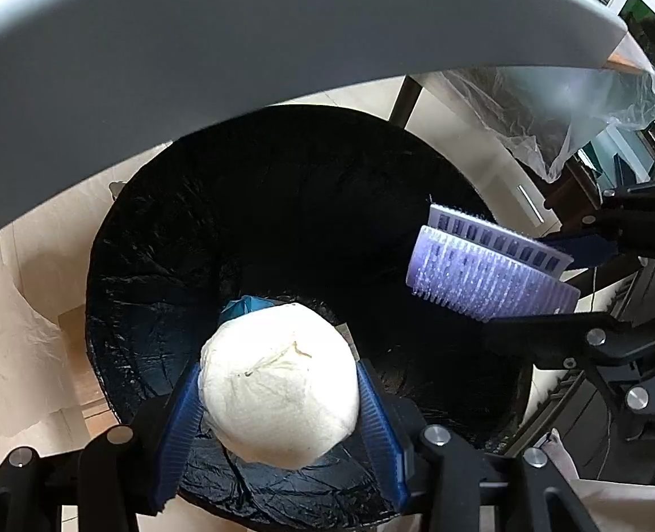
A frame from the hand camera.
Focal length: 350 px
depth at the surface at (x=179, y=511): 58.1 cm
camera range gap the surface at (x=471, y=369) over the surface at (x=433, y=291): 6.3 cm
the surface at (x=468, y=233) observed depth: 13.5 cm
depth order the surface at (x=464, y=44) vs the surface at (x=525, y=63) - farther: The surface at (x=525, y=63)
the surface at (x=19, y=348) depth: 26.1 cm
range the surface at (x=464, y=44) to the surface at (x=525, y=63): 4.2 cm
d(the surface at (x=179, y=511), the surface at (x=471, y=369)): 74.4 cm
